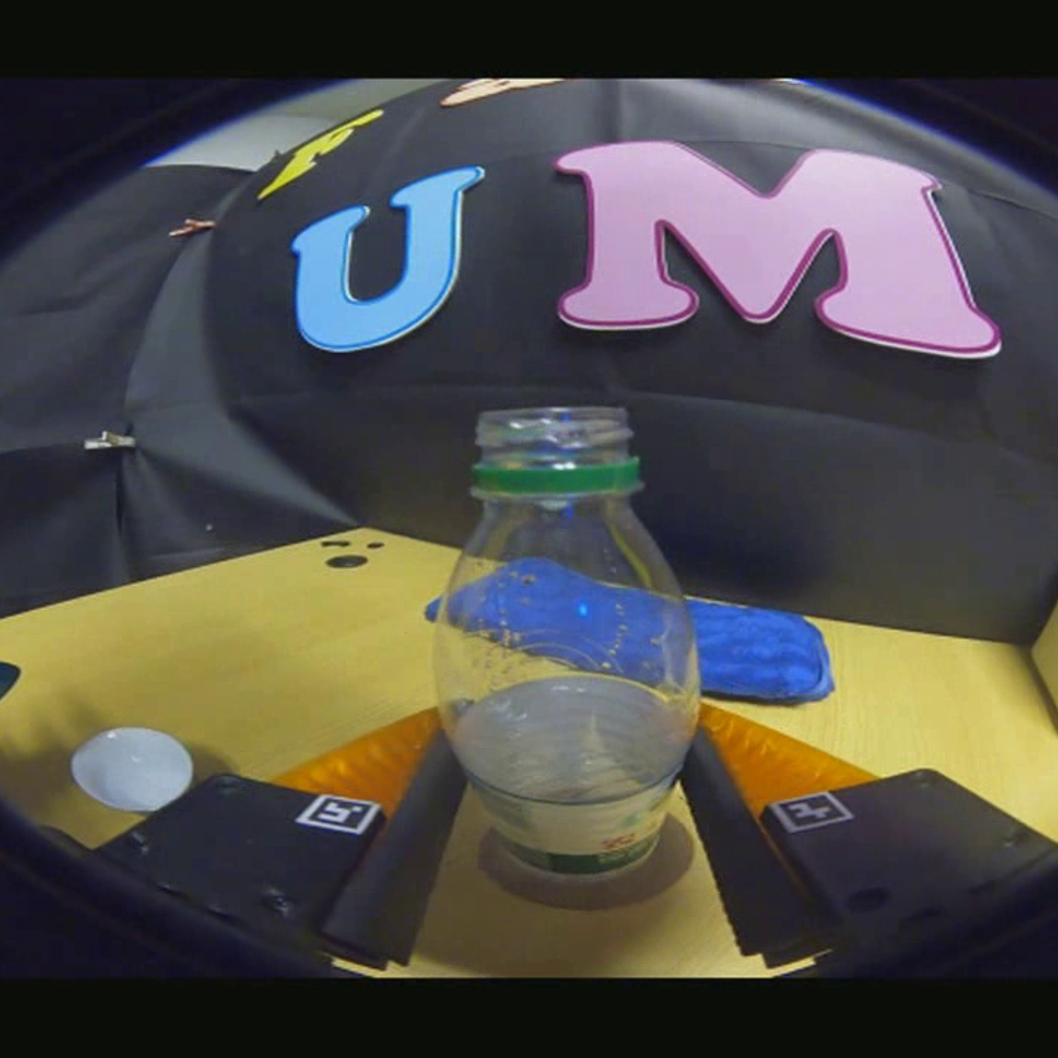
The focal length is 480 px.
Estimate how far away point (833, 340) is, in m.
0.316
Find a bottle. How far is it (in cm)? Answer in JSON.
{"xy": [565, 659], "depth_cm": 9.3}
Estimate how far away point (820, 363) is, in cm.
33.3
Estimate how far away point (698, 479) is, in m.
0.434
